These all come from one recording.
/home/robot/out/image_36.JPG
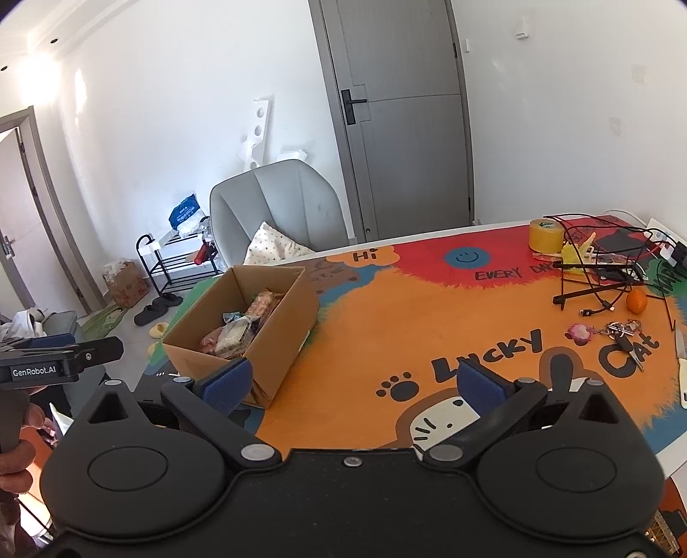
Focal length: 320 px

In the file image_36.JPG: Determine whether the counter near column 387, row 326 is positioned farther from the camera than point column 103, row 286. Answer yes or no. No.
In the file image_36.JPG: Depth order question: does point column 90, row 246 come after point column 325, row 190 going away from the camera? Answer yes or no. Yes.
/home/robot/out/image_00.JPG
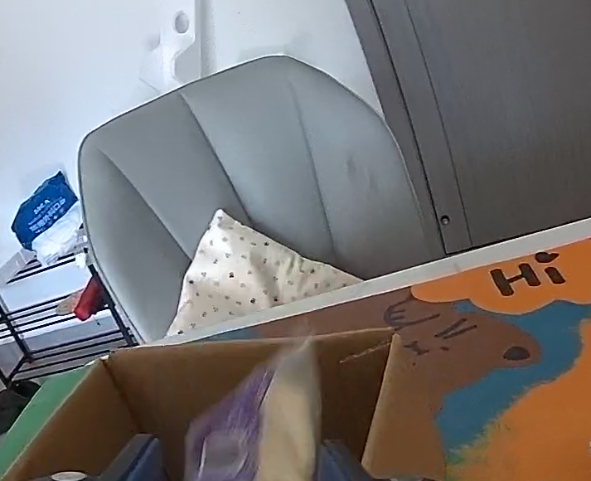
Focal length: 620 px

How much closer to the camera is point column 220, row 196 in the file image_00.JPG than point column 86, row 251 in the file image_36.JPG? 1.23 metres.
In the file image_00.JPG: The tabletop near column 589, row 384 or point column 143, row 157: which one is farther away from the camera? Point column 143, row 157.
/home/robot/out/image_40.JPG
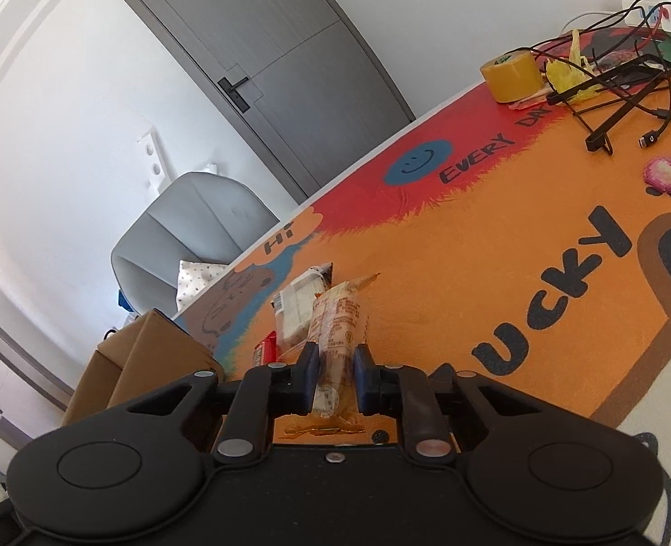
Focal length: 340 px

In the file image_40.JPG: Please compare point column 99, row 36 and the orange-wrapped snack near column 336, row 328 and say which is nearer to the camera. The orange-wrapped snack near column 336, row 328.
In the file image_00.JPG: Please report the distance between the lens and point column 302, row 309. Approx. 0.50 metres.
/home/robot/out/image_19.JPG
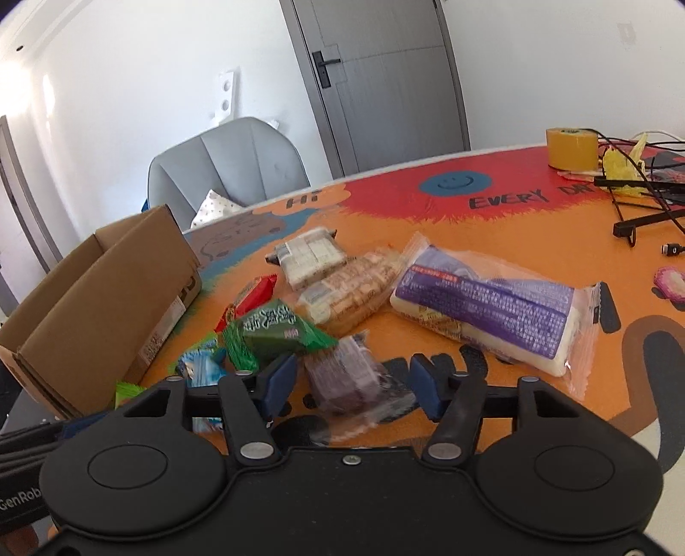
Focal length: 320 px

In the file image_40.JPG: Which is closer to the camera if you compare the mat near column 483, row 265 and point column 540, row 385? Point column 540, row 385.
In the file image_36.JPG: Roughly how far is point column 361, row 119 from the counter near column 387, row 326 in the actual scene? Approx. 1.71 metres.
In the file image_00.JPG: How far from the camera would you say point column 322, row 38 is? Approx. 1.76 metres.
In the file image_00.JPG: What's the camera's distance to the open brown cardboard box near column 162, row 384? Approx. 0.29 metres.
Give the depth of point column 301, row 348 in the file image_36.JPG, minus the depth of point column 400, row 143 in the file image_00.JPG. -1.40 metres.
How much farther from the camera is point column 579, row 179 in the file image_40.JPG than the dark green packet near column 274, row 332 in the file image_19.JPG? 0.05 metres.
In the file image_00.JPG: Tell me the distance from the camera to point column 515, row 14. Approx. 1.67 metres.
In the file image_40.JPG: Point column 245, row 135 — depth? Approx. 1.69 metres.
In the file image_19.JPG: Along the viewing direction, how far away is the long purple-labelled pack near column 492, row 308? Approx. 0.15 metres.
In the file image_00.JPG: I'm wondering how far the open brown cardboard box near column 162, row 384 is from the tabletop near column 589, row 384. Approx. 0.23 metres.
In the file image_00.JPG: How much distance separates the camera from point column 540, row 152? Approx. 1.83 metres.
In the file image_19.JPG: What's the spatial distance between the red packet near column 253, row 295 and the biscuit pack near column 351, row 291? Approx. 0.09 metres.
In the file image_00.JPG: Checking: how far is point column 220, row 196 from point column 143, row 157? Approx. 0.12 metres.
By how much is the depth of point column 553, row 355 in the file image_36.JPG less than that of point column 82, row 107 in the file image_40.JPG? 0.97 metres.
